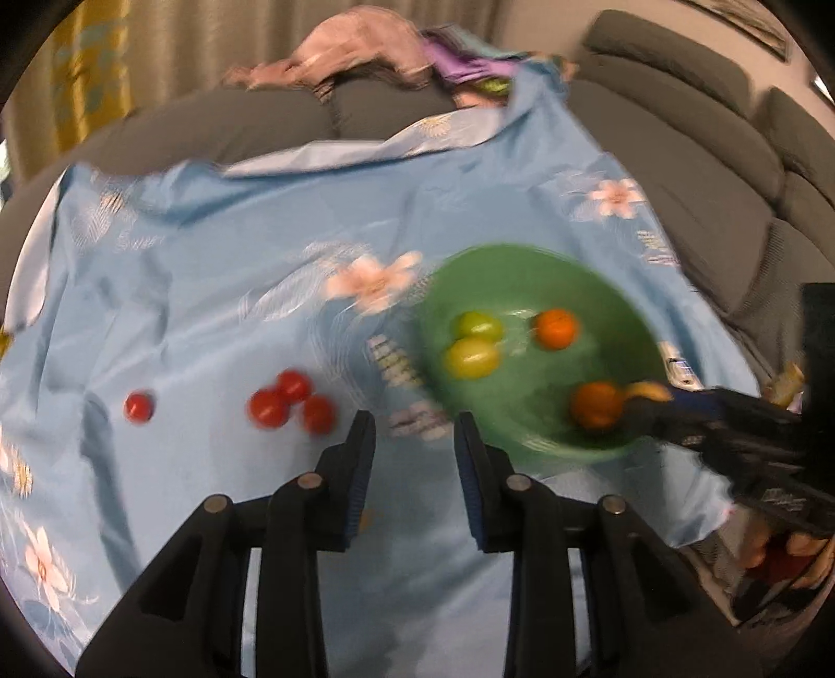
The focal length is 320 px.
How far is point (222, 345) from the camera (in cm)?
24.9
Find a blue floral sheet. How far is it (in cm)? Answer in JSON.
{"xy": [189, 283], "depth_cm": 29.6}
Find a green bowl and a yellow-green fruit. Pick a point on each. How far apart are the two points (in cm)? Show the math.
Green bowl: pixel (517, 406), depth ≈ 25.7 cm
Yellow-green fruit: pixel (474, 356), depth ≈ 25.2 cm
Gap in the image plane ≈ 5.8 cm
Depth gap = 25.7 - 25.2 = 0.5 cm
Total distance = sqrt(gap in the image plane^2 + depth gap^2) = sqrt(5.8^2 + 0.5^2) = 5.8 cm
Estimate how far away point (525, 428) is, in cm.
24.3
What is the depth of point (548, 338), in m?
0.287
